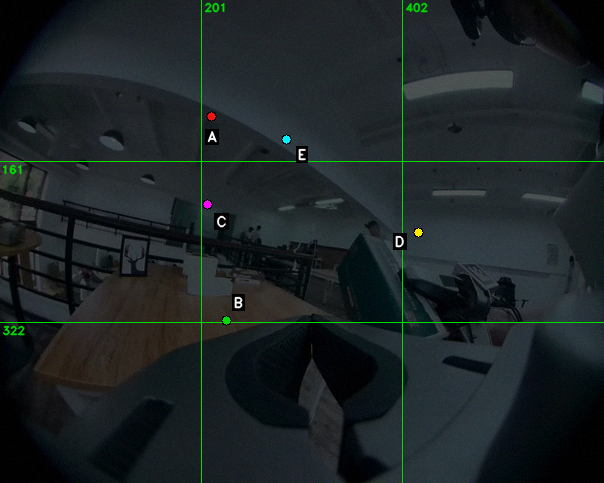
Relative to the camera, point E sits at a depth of 1.597 meters.
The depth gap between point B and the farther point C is 5.136 meters.
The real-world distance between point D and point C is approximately 7.881 meters.
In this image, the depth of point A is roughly 1.104 meters.
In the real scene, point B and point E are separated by 1.887 meters, point to point.
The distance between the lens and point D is 3.904 meters.
